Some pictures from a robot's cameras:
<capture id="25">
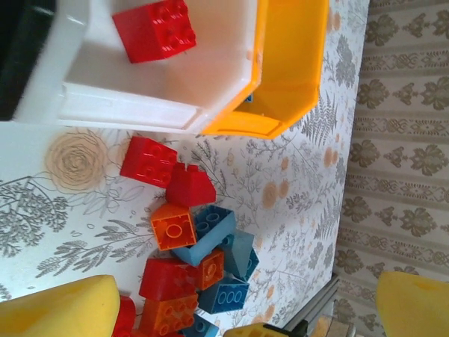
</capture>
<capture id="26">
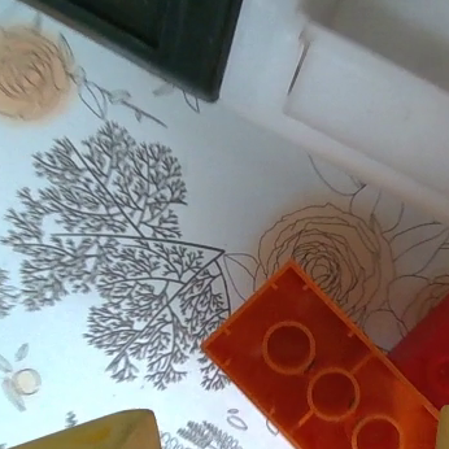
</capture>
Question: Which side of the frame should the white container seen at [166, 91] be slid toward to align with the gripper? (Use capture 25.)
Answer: right

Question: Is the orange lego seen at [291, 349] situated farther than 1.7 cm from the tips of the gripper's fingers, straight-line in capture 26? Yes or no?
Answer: yes

